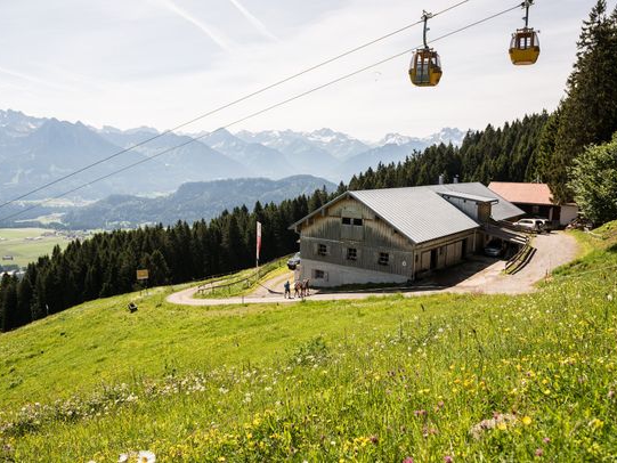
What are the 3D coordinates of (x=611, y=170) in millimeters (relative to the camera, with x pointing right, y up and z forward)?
(20562, 4135, 28121)

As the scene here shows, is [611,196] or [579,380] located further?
[611,196]

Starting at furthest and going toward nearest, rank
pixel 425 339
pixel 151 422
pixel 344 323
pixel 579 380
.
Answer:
1. pixel 344 323
2. pixel 425 339
3. pixel 151 422
4. pixel 579 380

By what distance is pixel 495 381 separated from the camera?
5.02 meters

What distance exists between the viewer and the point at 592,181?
30167 mm

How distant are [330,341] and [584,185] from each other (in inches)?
1050

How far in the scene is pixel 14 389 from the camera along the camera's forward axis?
81.4ft

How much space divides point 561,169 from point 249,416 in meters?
63.4

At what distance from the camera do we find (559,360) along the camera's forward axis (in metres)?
4.85

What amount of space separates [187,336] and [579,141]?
53.1m

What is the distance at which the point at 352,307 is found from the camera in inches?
1048

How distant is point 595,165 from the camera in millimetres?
30206

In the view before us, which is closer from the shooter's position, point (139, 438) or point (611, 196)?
point (139, 438)

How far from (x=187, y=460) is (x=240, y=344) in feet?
54.2

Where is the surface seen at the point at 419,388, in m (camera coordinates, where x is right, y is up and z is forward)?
(1.47, -2.07, 5.56)

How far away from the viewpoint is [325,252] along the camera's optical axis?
4606 cm

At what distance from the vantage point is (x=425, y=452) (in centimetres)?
350

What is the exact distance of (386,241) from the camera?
40427 millimetres

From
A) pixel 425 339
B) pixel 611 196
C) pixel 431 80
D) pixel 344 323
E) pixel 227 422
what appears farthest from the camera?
pixel 611 196

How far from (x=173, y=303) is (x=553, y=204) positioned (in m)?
57.4

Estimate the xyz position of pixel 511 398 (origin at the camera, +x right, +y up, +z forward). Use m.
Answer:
(2.16, -1.77, 4.44)

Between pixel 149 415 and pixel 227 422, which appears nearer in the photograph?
pixel 227 422

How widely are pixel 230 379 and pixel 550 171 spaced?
65.3m
